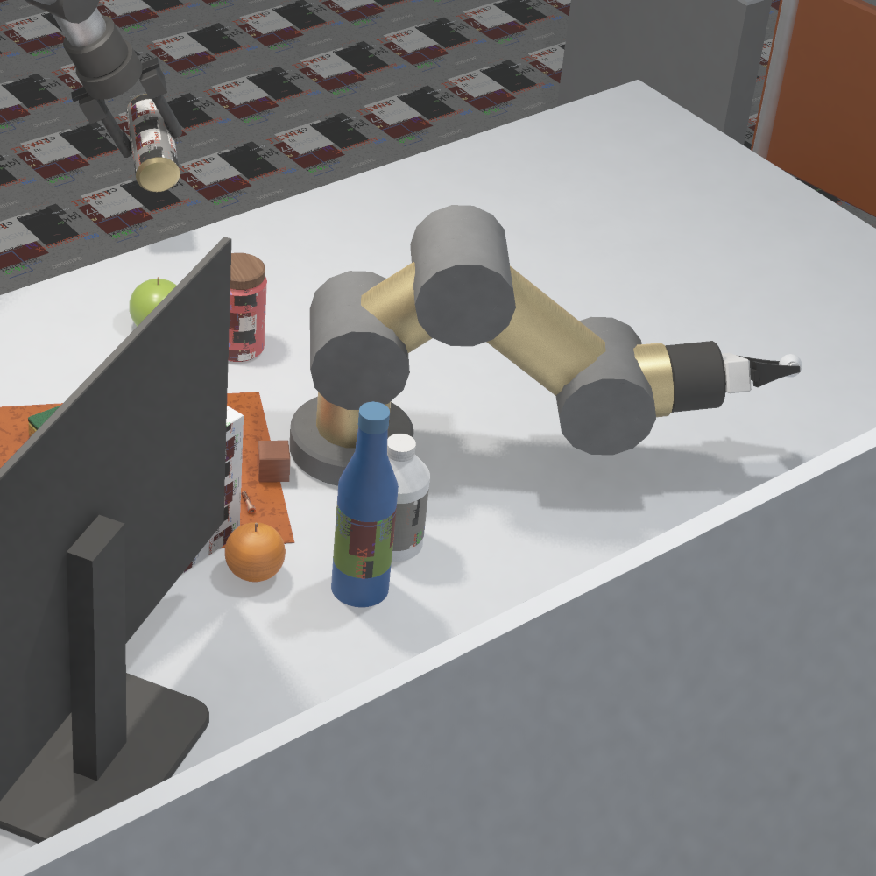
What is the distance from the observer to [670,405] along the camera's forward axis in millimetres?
2324

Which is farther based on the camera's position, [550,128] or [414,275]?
[550,128]

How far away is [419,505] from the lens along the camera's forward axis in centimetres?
223.1

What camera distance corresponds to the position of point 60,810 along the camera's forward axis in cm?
194.7

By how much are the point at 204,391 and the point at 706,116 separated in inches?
80.07

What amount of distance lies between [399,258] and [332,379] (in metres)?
0.480

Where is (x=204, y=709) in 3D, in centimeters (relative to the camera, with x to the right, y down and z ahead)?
(-22.4, 26.0, 206.2)

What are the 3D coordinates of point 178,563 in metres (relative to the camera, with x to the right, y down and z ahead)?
(-0.251, 0.121, 2.080)

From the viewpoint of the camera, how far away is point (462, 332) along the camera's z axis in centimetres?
224.6

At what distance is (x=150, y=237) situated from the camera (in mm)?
4218

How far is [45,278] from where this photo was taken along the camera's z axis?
4080 millimetres

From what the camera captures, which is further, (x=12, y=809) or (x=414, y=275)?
(x=414, y=275)

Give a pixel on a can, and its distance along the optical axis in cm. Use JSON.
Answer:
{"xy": [151, 146], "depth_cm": 259.1}

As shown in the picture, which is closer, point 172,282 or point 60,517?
point 60,517

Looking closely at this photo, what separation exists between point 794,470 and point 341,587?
1.614ft

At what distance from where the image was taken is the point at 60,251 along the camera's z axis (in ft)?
13.628

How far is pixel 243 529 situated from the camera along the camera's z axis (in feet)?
7.226

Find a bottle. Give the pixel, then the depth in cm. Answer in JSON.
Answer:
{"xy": [365, 515], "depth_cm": 213.1}

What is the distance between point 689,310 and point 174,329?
96.1cm
